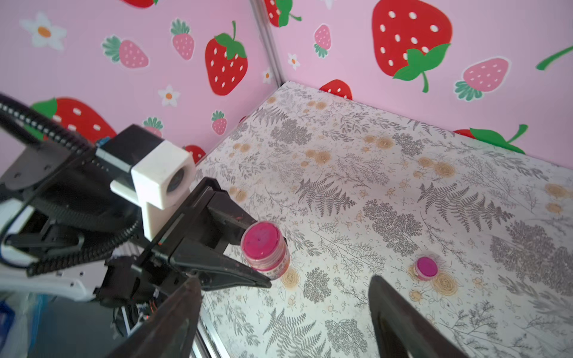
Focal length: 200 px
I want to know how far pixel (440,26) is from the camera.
Depth: 409 mm.
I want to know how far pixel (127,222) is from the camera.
Depth: 178 mm.
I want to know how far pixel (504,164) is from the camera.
Depth: 445 mm.
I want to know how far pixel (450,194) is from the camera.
Depth: 443 mm.
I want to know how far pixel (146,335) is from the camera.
Depth: 63 mm.
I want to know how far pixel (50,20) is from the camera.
Depth: 423 mm.
